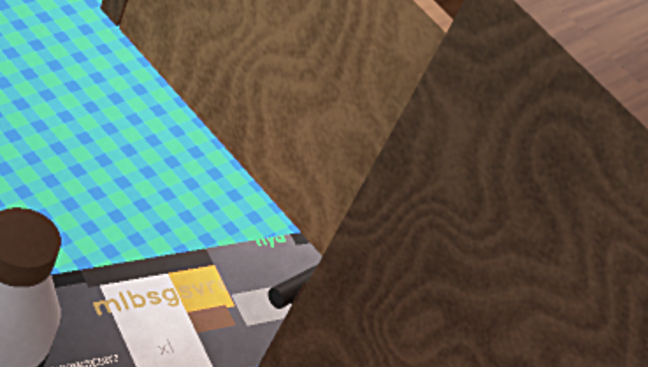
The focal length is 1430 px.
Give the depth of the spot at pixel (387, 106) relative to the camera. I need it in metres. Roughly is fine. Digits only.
0.52
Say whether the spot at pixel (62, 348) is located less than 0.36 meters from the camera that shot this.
Nope
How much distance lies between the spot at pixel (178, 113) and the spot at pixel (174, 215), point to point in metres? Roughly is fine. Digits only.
0.18
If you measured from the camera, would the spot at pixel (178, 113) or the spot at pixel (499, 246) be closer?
spot at pixel (499, 246)
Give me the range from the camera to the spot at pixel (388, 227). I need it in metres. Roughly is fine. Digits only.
0.50
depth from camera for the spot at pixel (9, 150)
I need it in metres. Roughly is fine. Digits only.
1.78
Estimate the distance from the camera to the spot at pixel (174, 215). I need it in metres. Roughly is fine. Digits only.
1.81
